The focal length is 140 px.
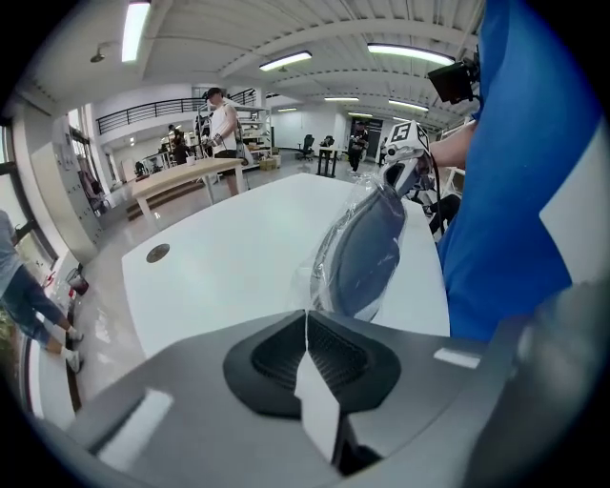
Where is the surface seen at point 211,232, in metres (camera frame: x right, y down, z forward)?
(-0.218, -0.021, 0.302)

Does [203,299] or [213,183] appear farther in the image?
[213,183]

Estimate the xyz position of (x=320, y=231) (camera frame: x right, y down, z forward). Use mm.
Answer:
(39, -23, 331)

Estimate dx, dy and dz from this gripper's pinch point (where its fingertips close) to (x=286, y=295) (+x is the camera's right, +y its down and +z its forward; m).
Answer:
(-0.033, 0.025, 0.087)

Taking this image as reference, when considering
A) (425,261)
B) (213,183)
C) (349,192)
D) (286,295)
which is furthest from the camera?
(213,183)

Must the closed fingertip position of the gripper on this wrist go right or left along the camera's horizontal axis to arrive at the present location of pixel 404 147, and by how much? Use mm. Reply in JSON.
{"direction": "right", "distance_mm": 216}

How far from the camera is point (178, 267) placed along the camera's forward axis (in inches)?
8.44

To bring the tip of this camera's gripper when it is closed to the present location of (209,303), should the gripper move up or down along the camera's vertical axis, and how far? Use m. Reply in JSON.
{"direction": "down", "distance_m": 0.036}

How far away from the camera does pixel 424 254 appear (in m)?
0.277

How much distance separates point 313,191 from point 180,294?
1.691 ft

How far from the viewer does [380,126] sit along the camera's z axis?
4.944m

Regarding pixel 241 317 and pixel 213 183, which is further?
pixel 213 183

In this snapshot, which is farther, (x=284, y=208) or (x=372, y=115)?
(x=372, y=115)

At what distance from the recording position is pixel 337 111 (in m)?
4.969

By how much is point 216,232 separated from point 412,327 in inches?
16.07

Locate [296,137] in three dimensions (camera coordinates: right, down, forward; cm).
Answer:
(-34.3, -496.9, 600.1)

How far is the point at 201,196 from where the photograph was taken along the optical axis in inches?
98.56

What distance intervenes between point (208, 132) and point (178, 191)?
5.051 feet

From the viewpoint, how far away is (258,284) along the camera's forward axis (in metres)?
0.209

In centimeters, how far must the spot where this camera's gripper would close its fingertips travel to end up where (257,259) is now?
16.7

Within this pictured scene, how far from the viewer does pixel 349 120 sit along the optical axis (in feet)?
16.815

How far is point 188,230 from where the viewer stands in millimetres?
302

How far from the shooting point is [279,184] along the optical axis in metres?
0.581

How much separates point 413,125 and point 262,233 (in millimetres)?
428

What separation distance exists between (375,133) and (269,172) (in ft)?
17.395

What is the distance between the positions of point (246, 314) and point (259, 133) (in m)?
4.813

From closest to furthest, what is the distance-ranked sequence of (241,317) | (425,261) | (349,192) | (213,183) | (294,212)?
1. (241,317)
2. (425,261)
3. (294,212)
4. (349,192)
5. (213,183)
